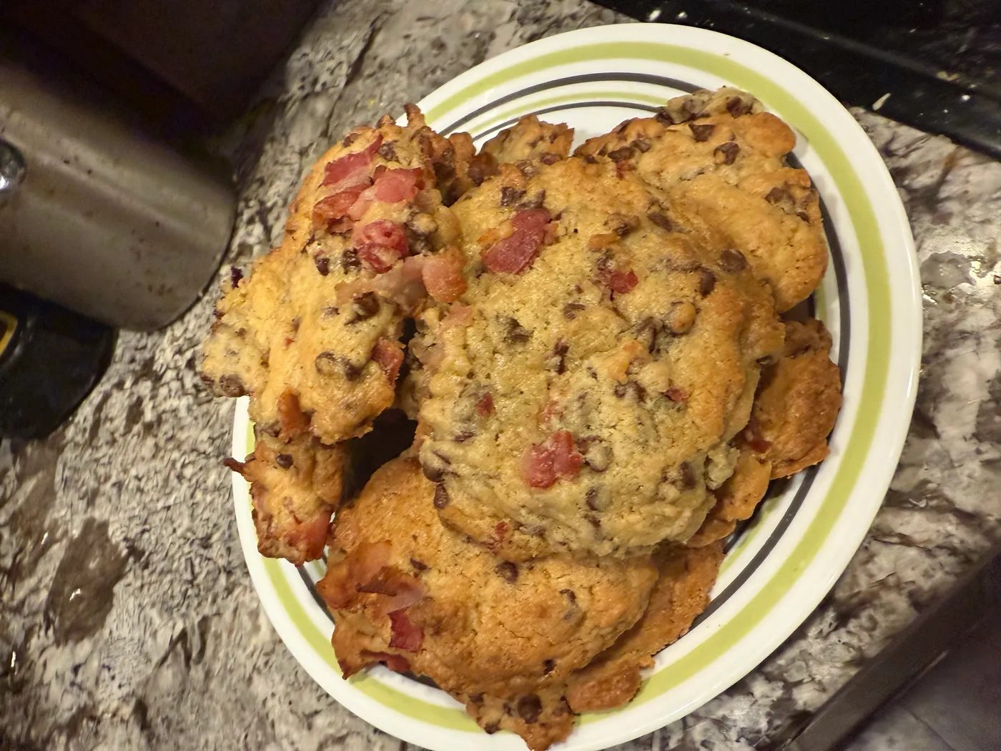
Q1. If I'm looking through this camera, how far away is the cookie seen at (585,365)? I need it in centimetres. No need to be exact. Reply in plain English.
A1. I'd say 25 cm.

Q2. The cookie seen at (585,365) from the spot at (769,35), distance? I need it in centimetres. No need to be exact. Reply in plain English.
A2. Looks like 15 cm.

Q3. The spot at (769,35) is it farther from camera than the spot at (678,423)? Answer yes or no.
A3. yes

Q4. Depth estimate for the spot at (854,1), please. I need it in centimetres. No need to be exact. Reply in plain English.
A4. It's 31 cm away.

Q5. the camera and the spot at (787,392) more than 60 cm apart? Answer yes or no.
A5. no

